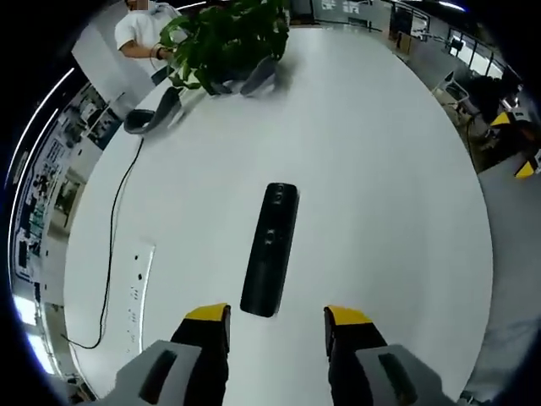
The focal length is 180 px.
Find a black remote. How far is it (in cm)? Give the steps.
Position in the image: (269, 255)
Endpoints: (252, 245), (288, 252)
Size in the image = √((288 − 252)² + (252 − 245)²) = 37 px
Physical size ≈ 3.9 cm
Distance from the camera = focal length × physical size / size in the image = 180 × 3.9 / 37 = 19.0 cm
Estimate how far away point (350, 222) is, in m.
0.20
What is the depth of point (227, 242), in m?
0.21
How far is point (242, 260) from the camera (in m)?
0.20
